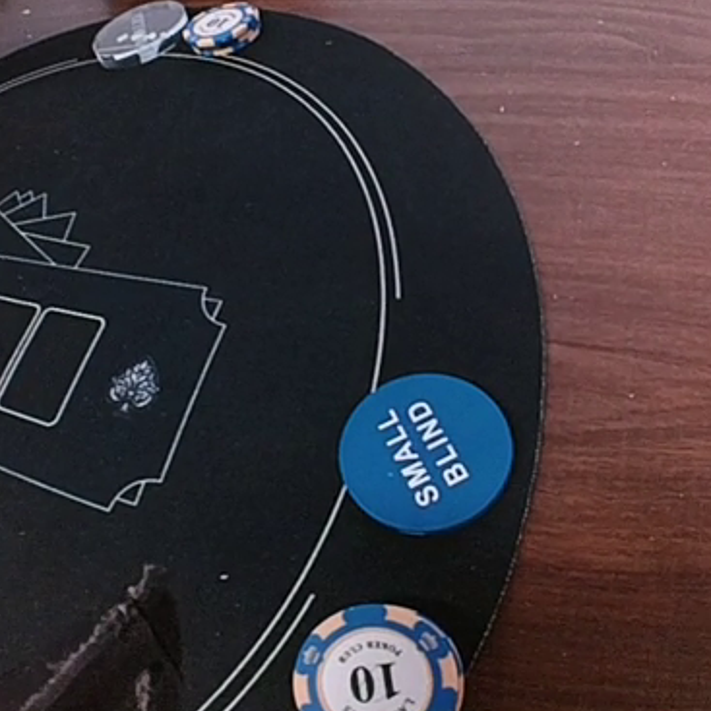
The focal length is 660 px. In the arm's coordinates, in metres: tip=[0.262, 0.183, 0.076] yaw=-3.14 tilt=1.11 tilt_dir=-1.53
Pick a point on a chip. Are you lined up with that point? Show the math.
Chip: at (378, 669)
Spot straight below the gripper: (485, 659)
Offset right in the picture: about -0.025 m
Offset up in the picture: about -0.004 m
Picture right, in the arm's axes = (cos(yaw), sin(yaw)) = (cos(-3.14), sin(-3.14)) = (-1.000, -0.002)
Picture up, in the arm's axes = (-sin(yaw), cos(yaw)) = (0.002, -1.000)
Move = offset right * picture right + offset up * picture up = -0.025 * (-1.000, -0.002) + (-0.004) * (0.002, -1.000) = (0.025, 0.004) m
New position = tip + move = (0.262, 0.183) + (0.025, 0.004) = (0.287, 0.187) m
Distance to move = sqrt(0.025^2 + 0.004^2) = 0.025 m
Lined up (within 0.02 m)? 0.025 >= 0.02, so no
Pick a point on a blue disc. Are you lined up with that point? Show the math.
Blue disc: at (427, 450)
Spot straight below the gripper: (485, 659)
Offset right in the picture: about -0.015 m
Offset up in the picture: about 0.057 m
Picture right, in the arm's axes = (cos(yaw), sin(yaw)) = (cos(-3.14), sin(-3.14)) = (-1.000, -0.002)
Picture up, in the arm's axes = (-sin(yaw), cos(yaw)) = (0.002, -1.000)
Move = offset right * picture right + offset up * picture up = -0.015 * (-1.000, -0.002) + 0.057 * (0.002, -1.000) = (0.015, -0.057) m
New position = tip + move = (0.262, 0.183) + (0.015, -0.057) = (0.277, 0.126) m
Distance to move = sqrt(0.015^2 + (-0.057)^2) = 0.059 m
Lined up (within 0.02 m)? 0.059 >= 0.02, so no
